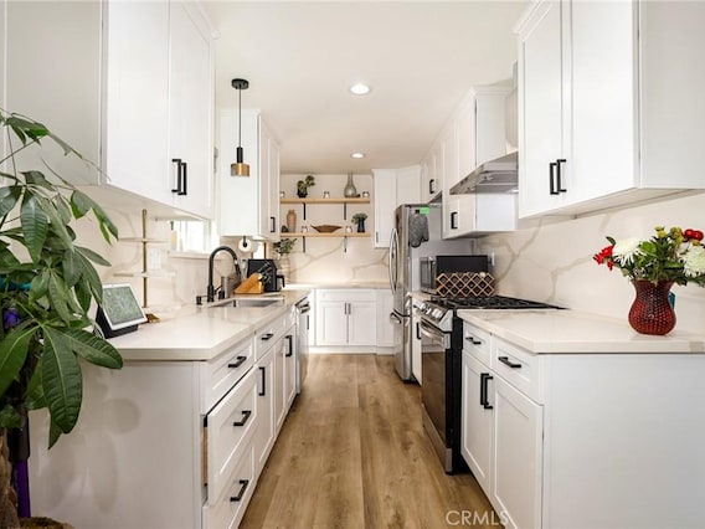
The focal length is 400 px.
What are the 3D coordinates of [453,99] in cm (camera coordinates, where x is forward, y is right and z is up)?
(306, 78, 127)

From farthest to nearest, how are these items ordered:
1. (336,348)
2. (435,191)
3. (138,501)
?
(336,348)
(435,191)
(138,501)

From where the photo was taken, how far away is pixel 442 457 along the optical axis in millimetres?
2259

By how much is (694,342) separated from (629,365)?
8.7 inches

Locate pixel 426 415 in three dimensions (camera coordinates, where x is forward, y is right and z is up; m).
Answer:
(2.68, 0.50, -1.02)

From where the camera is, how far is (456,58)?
2428mm

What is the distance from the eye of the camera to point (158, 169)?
1.53 meters

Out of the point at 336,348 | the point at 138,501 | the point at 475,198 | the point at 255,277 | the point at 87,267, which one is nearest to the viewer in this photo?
the point at 87,267

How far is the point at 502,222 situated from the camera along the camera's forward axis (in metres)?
2.92

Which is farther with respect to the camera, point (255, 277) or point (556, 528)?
point (255, 277)

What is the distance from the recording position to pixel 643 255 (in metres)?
1.39

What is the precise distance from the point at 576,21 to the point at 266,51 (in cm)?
162

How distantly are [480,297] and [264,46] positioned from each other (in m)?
2.26

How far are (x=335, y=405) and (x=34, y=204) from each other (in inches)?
111

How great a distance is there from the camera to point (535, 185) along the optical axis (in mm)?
1953

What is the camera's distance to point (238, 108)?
10.5ft

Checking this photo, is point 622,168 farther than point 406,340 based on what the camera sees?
No

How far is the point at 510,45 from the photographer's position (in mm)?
2299

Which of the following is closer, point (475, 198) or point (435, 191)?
point (475, 198)

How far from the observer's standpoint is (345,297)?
4.99m

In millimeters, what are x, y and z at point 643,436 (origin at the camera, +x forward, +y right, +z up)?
(1343, 982, -580)

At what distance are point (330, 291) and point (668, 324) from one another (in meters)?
3.83

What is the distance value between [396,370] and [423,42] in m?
3.11
